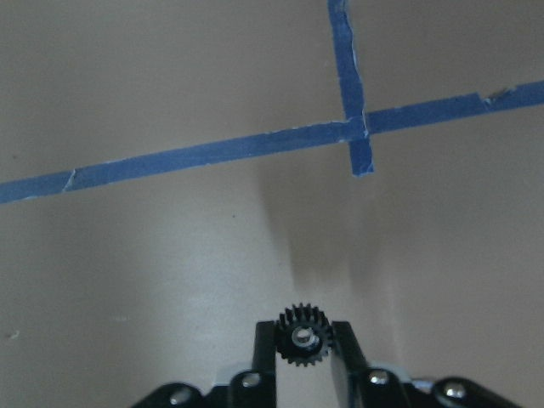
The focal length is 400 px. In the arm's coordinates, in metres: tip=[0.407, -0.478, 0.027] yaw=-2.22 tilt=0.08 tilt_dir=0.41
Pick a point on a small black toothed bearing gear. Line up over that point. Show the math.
Small black toothed bearing gear: at (303, 337)
Where the gripper would land: (302, 346)
Error right in the picture ≈ 0.001 m
Error up in the picture ≈ 0.009 m
Picture right, in the arm's axes = (cos(yaw), sin(yaw)) = (cos(-2.22), sin(-2.22)) = (-0.605, -0.797)
Picture up, in the arm's axes = (-sin(yaw), cos(yaw)) = (0.797, -0.605)
Move = error right * picture right + error up * picture up = 0.001 * (-0.605, -0.797) + 0.009 * (0.797, -0.605) = (0.007, -0.006) m
Goal = tip + move = (0.407, -0.478) + (0.007, -0.006) = (0.414, -0.484) m
Distance to move = sqrt(0.007^2 + (-0.006)^2) = 0.009 m
Lined up before moving (within 0.02 m)? 0.009 < 0.02, so yes
